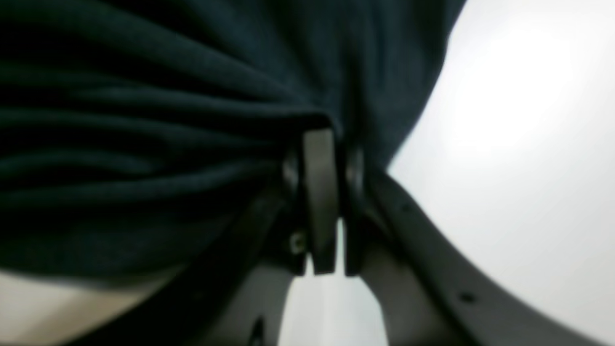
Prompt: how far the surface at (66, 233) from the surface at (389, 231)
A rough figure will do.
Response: ~114 millimetres

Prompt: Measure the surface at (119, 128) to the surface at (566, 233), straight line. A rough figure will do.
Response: ~182 millimetres

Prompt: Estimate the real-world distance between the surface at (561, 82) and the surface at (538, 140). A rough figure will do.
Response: ~27 millimetres

